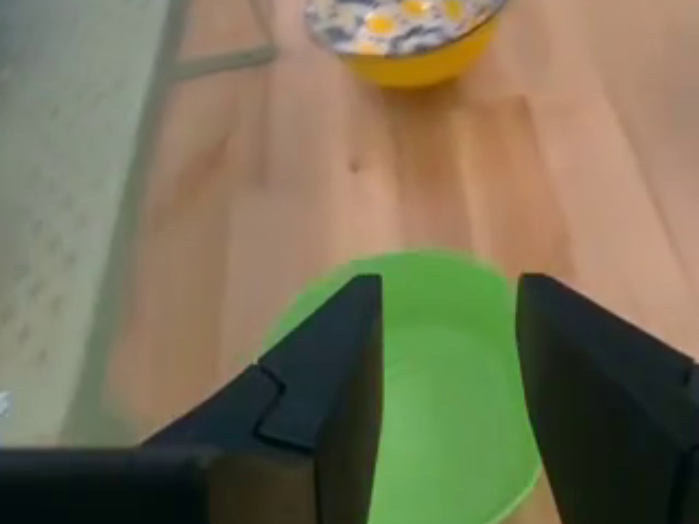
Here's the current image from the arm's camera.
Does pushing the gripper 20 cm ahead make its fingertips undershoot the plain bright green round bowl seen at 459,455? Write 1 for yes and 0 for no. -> 0
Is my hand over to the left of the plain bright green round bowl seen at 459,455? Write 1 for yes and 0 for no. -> 1
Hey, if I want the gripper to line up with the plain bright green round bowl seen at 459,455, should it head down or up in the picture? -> Down.
